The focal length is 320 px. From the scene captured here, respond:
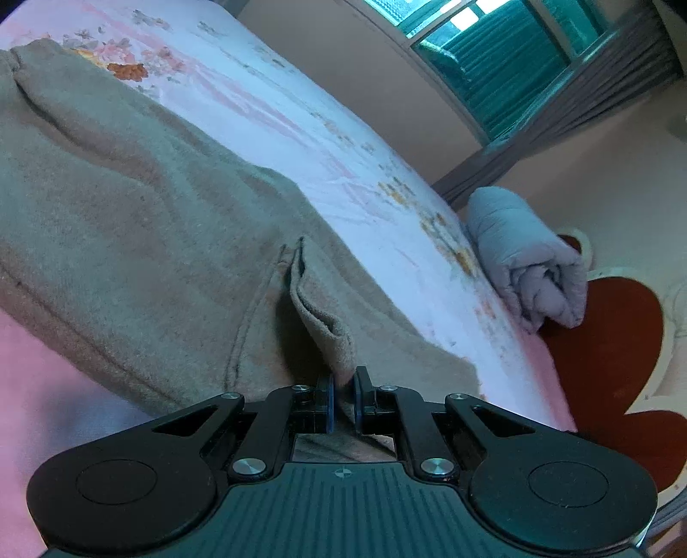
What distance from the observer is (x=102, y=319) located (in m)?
0.114

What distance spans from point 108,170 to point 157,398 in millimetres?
141

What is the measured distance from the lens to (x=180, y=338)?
14.4 centimetres

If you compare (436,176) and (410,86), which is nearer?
(410,86)

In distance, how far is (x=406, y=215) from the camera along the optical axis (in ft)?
2.151

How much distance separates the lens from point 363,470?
2.45 inches

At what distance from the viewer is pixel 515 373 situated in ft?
2.168

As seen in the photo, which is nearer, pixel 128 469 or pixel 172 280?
pixel 128 469

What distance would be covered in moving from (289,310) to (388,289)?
20.9 centimetres

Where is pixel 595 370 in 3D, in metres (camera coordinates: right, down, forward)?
(1.011, 0.291, 0.960)

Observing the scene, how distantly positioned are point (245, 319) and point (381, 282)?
232 millimetres

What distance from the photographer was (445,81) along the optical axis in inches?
54.66

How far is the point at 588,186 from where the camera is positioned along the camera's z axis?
1.424 meters

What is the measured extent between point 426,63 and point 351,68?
0.400 m

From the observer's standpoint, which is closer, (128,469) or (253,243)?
(128,469)

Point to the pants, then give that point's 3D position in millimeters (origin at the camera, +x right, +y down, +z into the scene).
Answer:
[128, 206], at (-122, -52, 150)

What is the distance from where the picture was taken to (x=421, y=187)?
111.0 centimetres

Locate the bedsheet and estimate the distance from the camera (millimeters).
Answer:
(300, 128), 515 millimeters

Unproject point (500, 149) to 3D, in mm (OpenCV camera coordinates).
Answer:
(906, -847, 1540)
